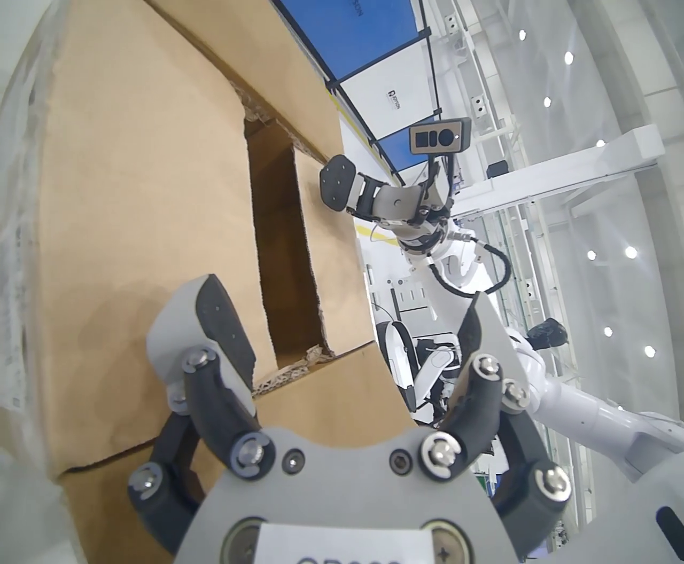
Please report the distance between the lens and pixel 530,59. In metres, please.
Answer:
4.207 m
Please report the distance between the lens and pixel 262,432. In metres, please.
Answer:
0.061 m
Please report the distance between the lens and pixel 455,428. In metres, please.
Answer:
0.067 m
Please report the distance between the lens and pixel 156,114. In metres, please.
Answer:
0.125 m
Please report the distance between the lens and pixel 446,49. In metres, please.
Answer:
4.262 m
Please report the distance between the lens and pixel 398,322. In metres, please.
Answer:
2.215 m
